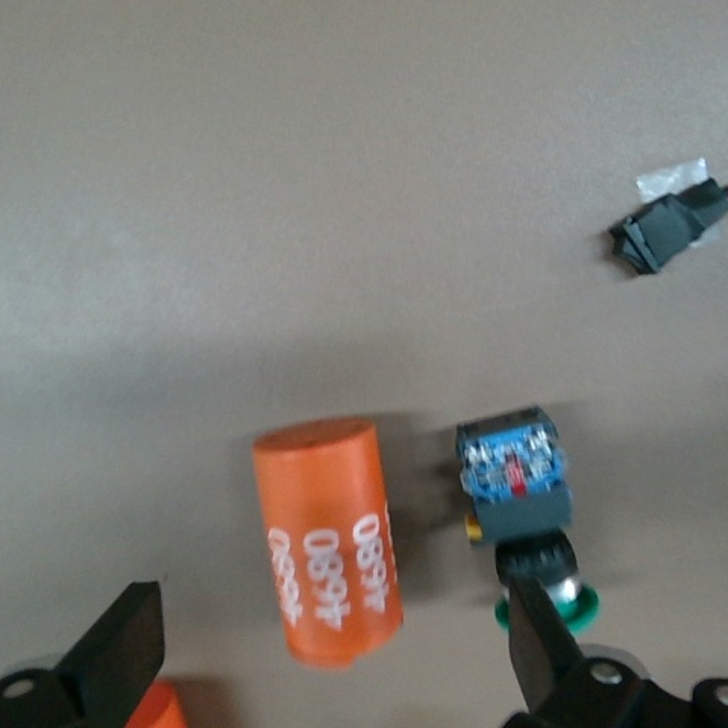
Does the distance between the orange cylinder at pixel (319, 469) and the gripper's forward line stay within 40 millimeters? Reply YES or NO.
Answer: YES
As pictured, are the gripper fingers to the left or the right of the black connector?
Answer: left
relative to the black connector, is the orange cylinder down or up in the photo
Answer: down
